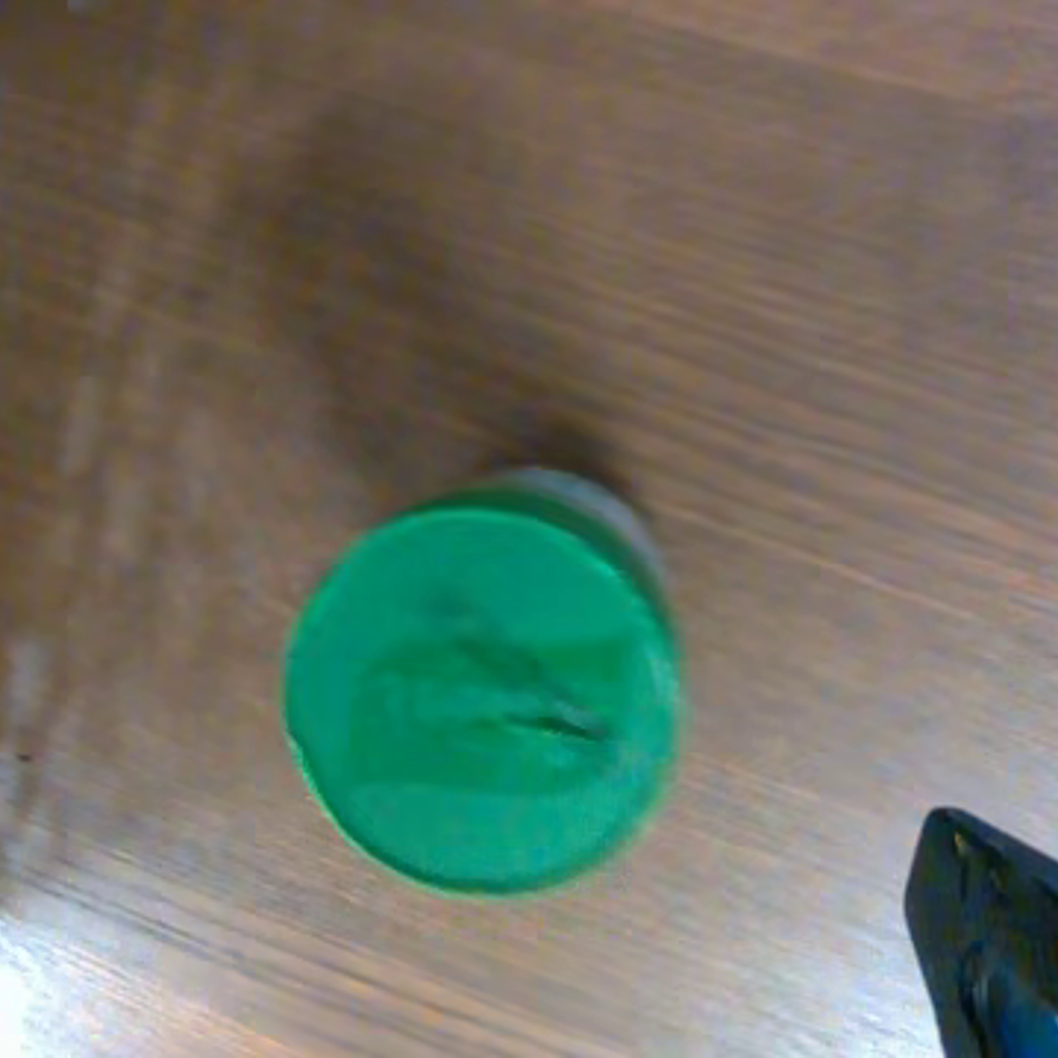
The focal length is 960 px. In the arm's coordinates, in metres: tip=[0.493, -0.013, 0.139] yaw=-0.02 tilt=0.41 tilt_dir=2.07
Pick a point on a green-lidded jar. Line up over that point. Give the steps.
Green-lidded jar: pixel (486, 703)
Spot straight below the gripper: (518, 704)
Gap right in the picture ≈ -0.005 m
Gap up in the picture ≈ 0.000 m
Picture right, in the arm's axes = (cos(yaw), sin(yaw)) = (cos(-0.02), sin(-0.02)) = (1.000, -0.020)
Picture up, in the arm's axes = (-sin(yaw), cos(yaw)) = (0.020, 1.000)
Move = gap right · picture right + gap up · picture up = -0.005 · (1.000, -0.020) + 0.000 · (0.020, 1.000) = (-0.005, 0.000) m
Goal = tip + move = (0.493, -0.013) + (-0.005, 0.000) = (0.488, -0.013) m
Distance to move = √((-0.005)² + 0.000²) = 0.005 m
Lined up already (within 0.02 m)? 0.005 < 0.02, so yes
